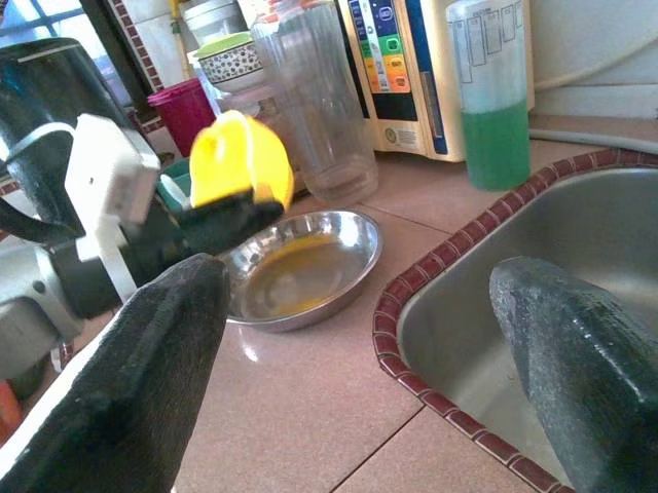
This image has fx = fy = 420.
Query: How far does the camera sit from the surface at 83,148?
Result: 21.3 centimeters.
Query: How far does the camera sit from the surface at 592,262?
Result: 43.9 centimeters.
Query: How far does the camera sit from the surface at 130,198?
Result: 21.4 centimeters.
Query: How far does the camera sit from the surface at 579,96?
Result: 47.8 centimeters.
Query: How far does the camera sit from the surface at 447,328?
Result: 36.8 centimeters.
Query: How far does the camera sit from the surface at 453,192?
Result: 43.7 centimeters.
